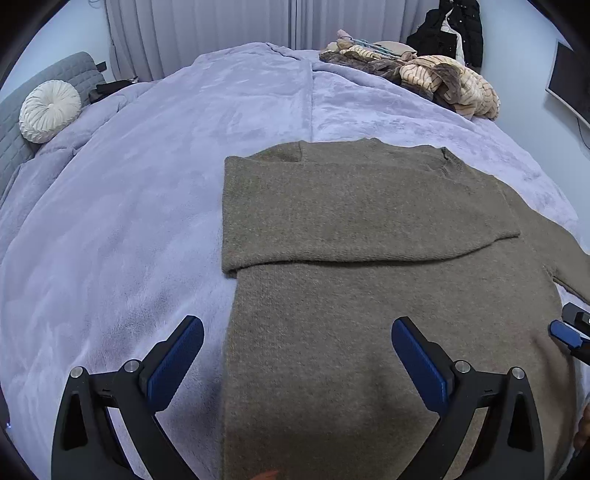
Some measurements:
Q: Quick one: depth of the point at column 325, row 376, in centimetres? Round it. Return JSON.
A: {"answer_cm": 13}
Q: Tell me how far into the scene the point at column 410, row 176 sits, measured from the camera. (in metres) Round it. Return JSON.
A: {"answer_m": 0.23}
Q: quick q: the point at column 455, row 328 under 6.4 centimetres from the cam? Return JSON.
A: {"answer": false}
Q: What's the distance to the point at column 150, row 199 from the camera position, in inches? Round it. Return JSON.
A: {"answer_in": 8}
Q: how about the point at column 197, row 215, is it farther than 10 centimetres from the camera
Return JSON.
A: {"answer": true}
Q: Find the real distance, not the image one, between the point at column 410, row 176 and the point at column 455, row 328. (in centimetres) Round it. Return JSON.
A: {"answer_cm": 17}
